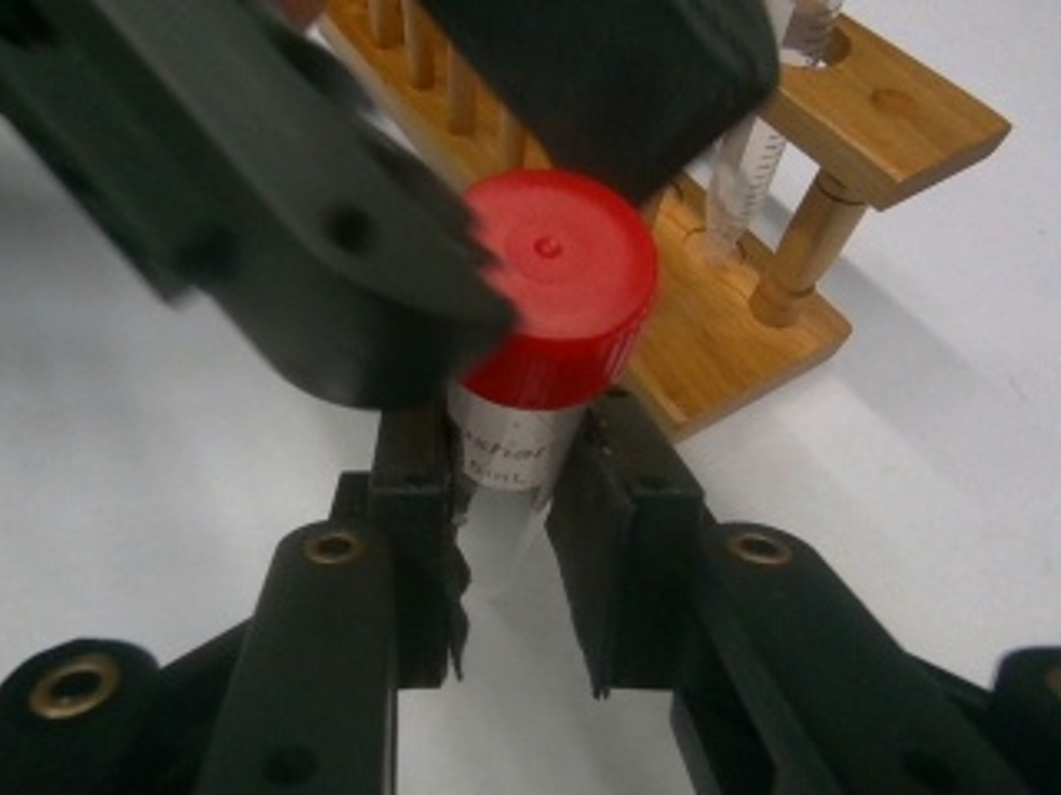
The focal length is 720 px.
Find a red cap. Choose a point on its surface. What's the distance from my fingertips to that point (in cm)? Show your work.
Where the fingertips would meet: at (490, 439), depth ≈ 11.2 cm
Red cap: at (565, 233), depth ≈ 5.5 cm
Ahead = object depth − fingertip depth = 5.5 − 11.2 = -5.7 cm
Right of the fingertips ≈ 0.1 cm
Down from the fingertips ≈ -1.9 cm
Total distance = √(ahead² + right² + down²) = √((-5.7)² + 0.1² + (-1.9)²) = 6.0 cm
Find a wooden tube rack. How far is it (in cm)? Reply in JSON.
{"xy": [890, 127], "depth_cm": 15.2}
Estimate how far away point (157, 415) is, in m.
0.21
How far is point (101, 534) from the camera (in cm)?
19.4
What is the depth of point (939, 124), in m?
0.15
